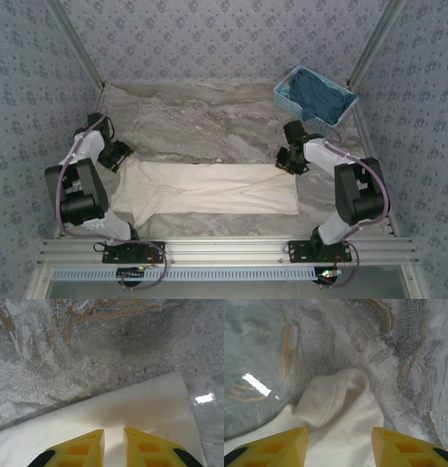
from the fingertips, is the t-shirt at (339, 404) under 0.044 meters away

Yes.

